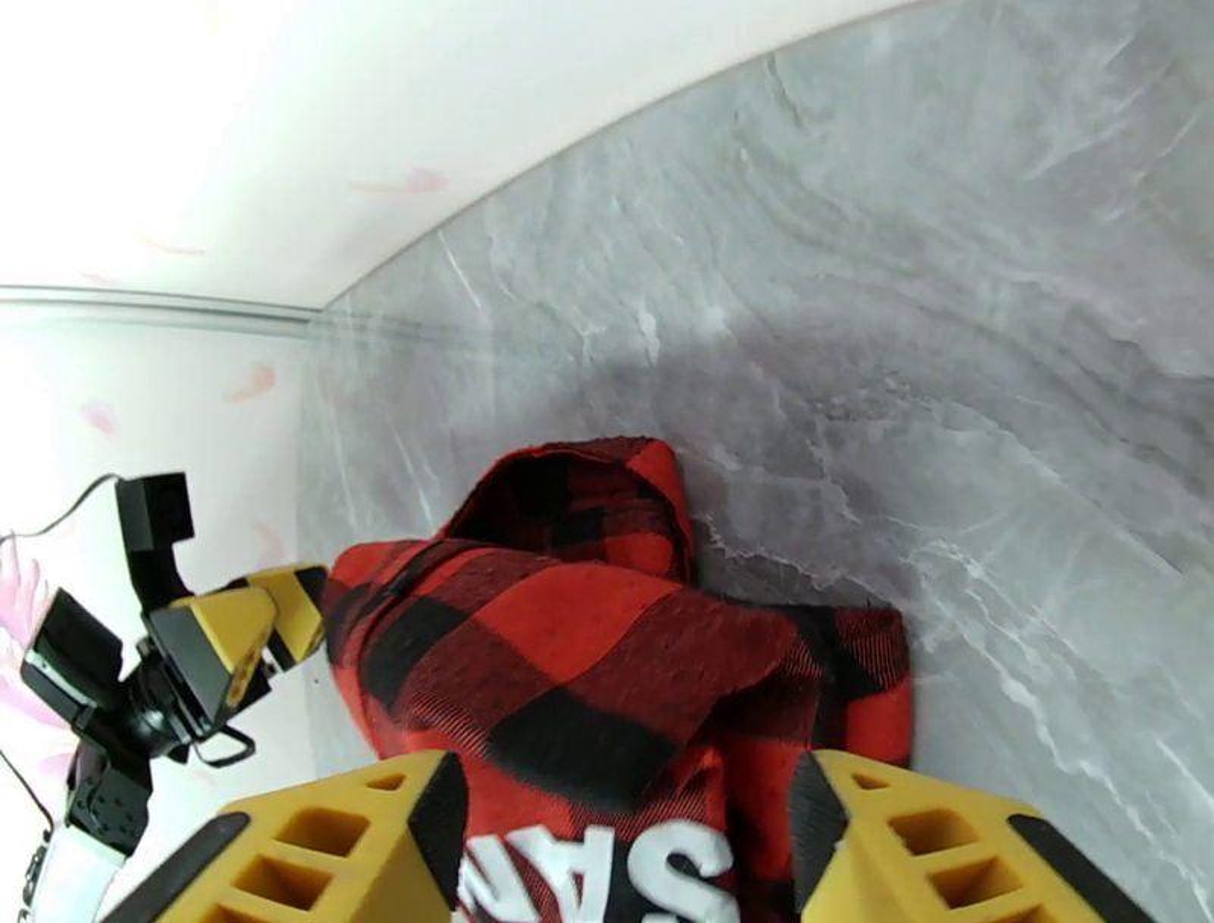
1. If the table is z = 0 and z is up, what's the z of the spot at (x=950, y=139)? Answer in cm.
Approx. 0.0 cm.
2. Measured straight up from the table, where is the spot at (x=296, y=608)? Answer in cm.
Approx. 8.2 cm.
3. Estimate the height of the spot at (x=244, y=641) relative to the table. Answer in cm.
Approx. 12.2 cm.
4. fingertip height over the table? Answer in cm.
Approx. 9.3 cm.
